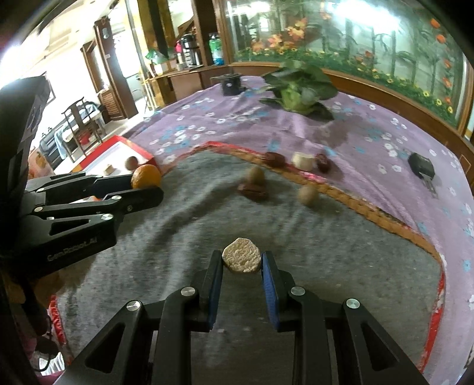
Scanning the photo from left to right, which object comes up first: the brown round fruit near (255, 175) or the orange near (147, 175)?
the orange
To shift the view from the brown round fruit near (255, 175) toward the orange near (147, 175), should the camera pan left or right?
left
